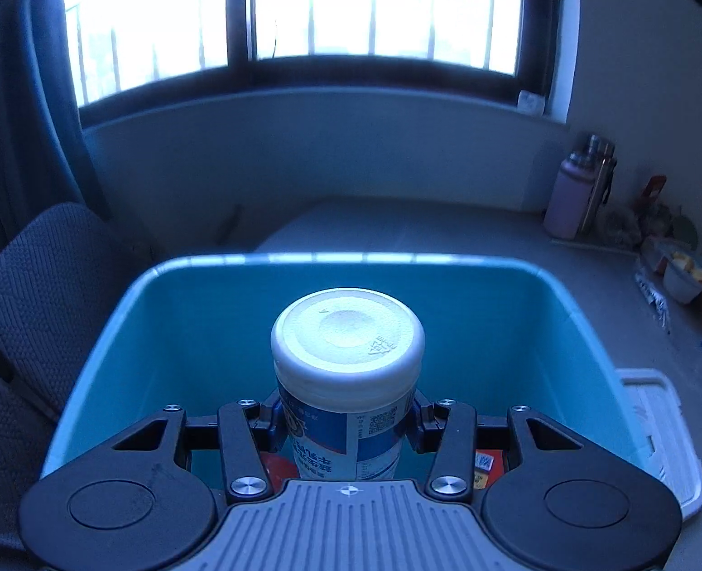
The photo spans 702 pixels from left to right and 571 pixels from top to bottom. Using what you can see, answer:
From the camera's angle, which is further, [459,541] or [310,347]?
[310,347]

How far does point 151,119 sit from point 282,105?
0.318 metres

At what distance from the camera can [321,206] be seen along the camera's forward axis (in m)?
0.687

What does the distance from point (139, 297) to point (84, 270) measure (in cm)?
51.3

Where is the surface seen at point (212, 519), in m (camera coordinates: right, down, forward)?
(-0.026, 0.042, 0.046)

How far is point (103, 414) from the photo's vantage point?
0.148 meters

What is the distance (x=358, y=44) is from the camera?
65.1cm

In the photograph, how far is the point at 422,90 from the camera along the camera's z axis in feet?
1.932

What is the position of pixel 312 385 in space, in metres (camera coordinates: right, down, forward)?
(-0.011, 0.027, 0.088)

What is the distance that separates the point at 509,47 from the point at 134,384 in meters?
0.953

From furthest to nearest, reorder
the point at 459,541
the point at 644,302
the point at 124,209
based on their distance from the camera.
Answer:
the point at 124,209 > the point at 644,302 > the point at 459,541

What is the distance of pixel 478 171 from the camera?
64.9 centimetres

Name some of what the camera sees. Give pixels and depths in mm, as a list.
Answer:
- open teal bin (581, 337): 177 mm
- white-capped canister (348, 378): 86 mm

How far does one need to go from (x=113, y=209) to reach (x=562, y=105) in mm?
1139

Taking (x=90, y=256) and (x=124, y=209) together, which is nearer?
(x=90, y=256)

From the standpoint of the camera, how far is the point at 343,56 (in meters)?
0.641

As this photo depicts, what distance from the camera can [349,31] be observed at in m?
0.630

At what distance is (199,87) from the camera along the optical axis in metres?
0.653
